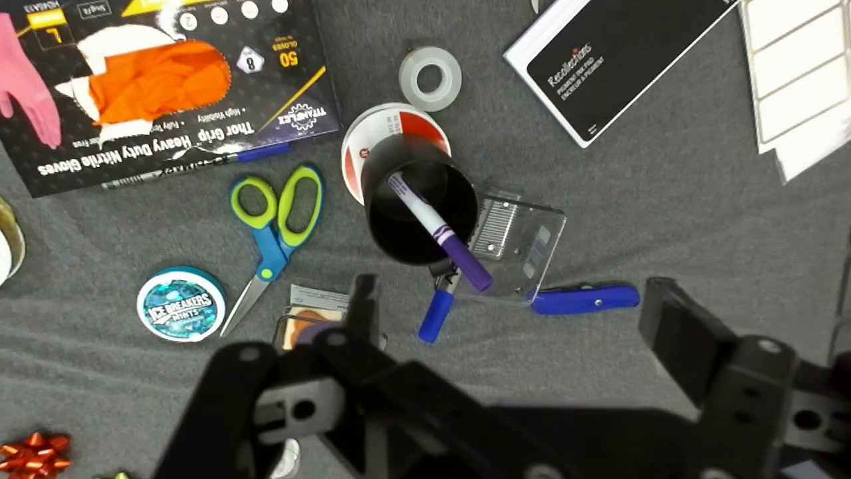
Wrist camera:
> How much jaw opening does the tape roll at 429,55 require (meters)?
0.055 m
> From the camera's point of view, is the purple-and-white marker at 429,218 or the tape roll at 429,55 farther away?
The tape roll
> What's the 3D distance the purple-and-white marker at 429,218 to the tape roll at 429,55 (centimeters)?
16.1 cm
